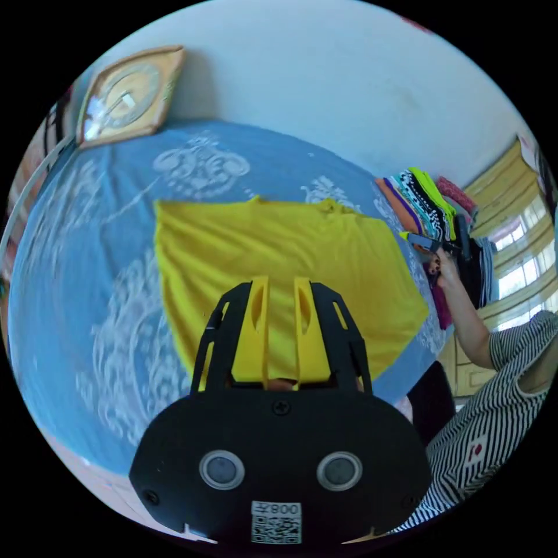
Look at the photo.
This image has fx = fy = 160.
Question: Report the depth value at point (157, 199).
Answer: About 36.7 centimetres from the camera.

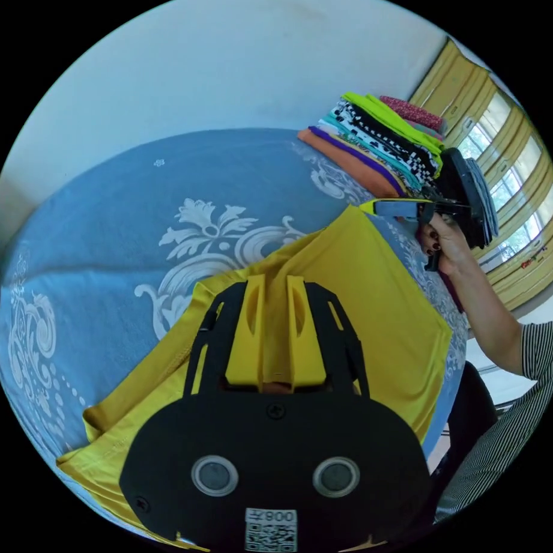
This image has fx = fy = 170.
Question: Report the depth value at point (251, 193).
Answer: About 39.7 centimetres from the camera.

